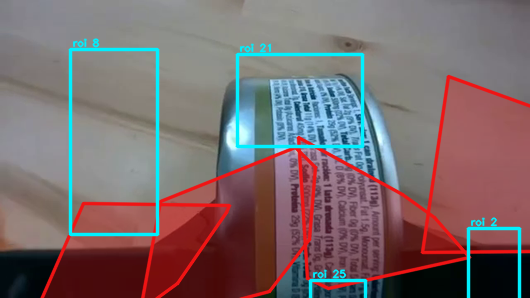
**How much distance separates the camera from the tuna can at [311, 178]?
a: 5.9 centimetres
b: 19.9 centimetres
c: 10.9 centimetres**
a

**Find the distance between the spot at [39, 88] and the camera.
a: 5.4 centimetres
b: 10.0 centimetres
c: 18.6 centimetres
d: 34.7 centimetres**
c

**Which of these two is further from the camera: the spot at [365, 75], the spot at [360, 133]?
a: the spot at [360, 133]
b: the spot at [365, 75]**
b

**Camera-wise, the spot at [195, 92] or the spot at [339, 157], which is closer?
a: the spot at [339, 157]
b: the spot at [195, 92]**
a

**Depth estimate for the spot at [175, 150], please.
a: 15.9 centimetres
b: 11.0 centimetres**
a

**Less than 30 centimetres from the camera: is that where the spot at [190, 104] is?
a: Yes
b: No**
a

